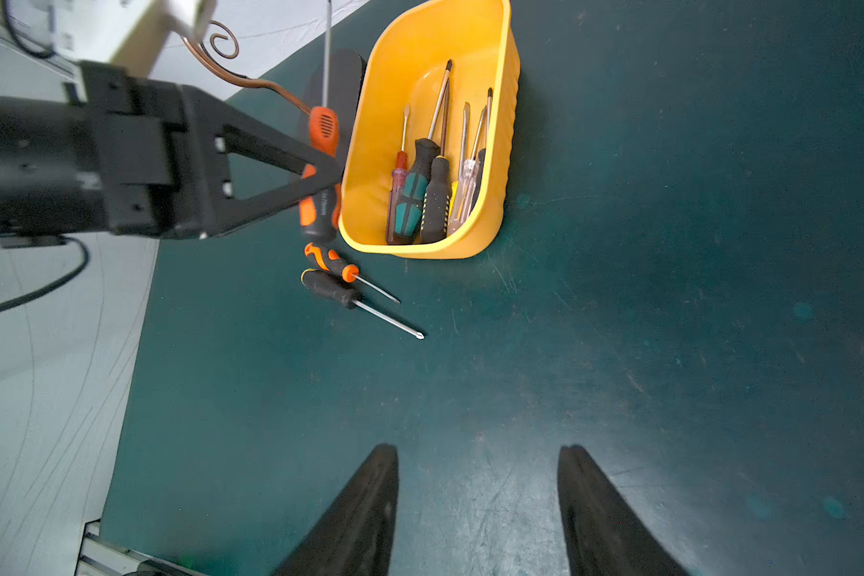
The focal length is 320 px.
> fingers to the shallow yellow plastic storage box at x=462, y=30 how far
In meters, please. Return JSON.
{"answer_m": 0.406}
